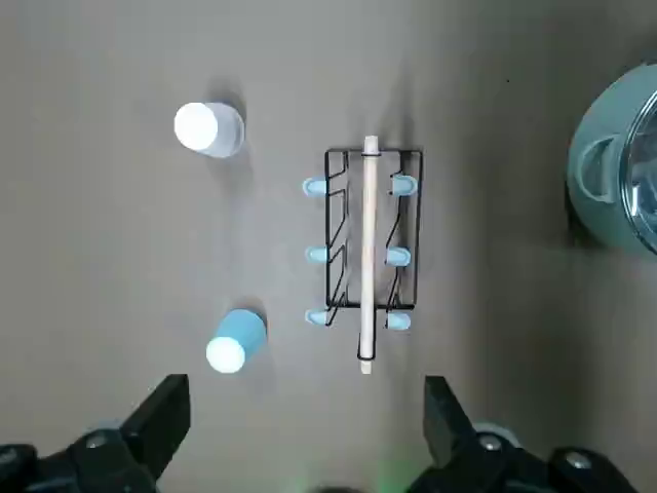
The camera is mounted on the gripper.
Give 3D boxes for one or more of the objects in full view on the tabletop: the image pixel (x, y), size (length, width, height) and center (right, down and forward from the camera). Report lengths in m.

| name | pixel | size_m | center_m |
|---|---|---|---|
| white cup | [213, 129] | [0.068, 0.066, 0.082] | [-0.151, -0.157, 0.529] |
| blue cup | [241, 333] | [0.066, 0.066, 0.086] | [-0.133, 0.131, 0.585] |

